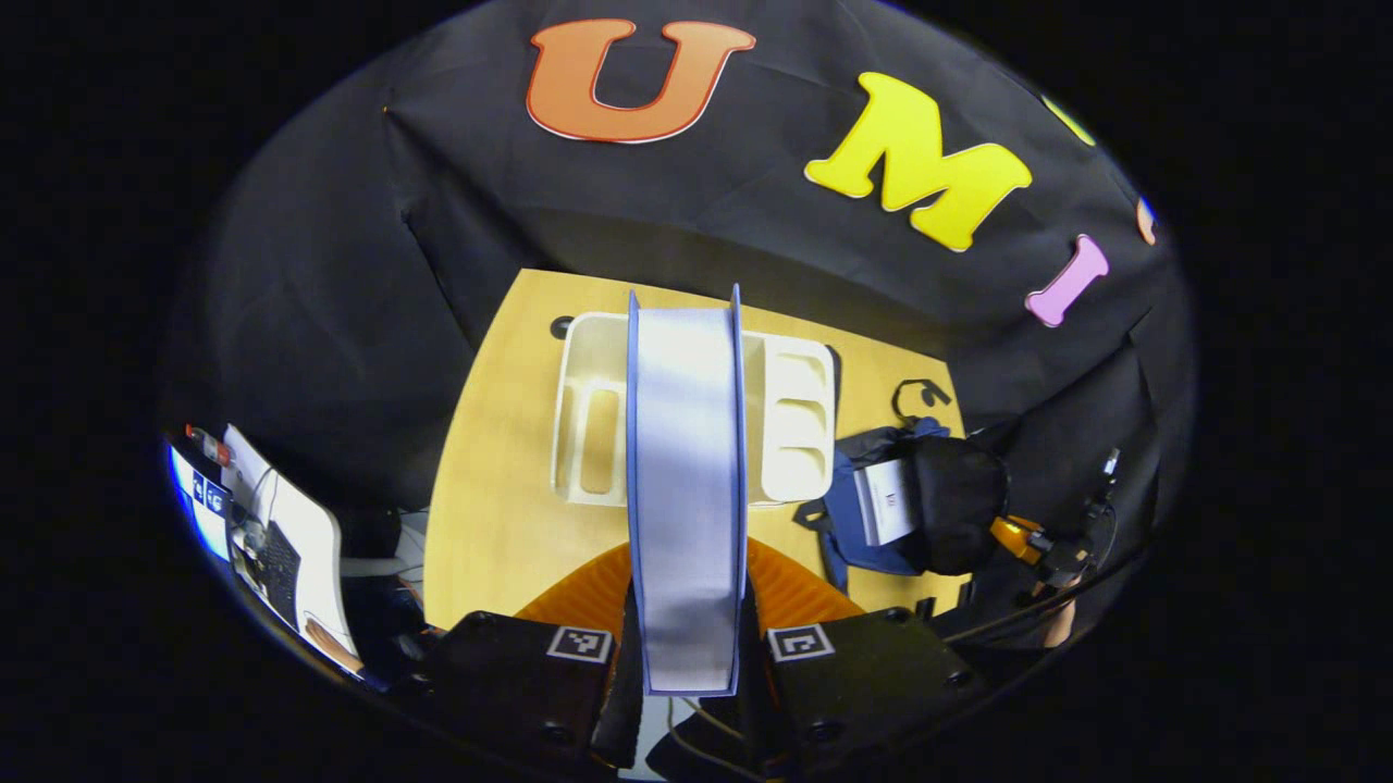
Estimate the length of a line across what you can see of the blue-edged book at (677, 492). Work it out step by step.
True size ≈ 3.7 cm
Edges: (627, 494), (747, 491)
Size in pixels = √((747 - 627)² + (494 - 491)²) = 120 px
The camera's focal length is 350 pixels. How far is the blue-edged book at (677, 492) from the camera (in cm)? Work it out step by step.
Depth = focal length · true size / size in pixels = 350 · 3.7 / 120 = 10.8 cm
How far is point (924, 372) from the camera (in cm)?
78.3
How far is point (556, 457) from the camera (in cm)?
35.8
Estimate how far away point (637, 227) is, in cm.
52.8
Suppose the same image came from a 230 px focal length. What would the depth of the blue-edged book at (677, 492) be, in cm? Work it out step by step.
Depth = focal length · true size / size in pixels = 230 · 3.7 / 120 = 7.1 cm
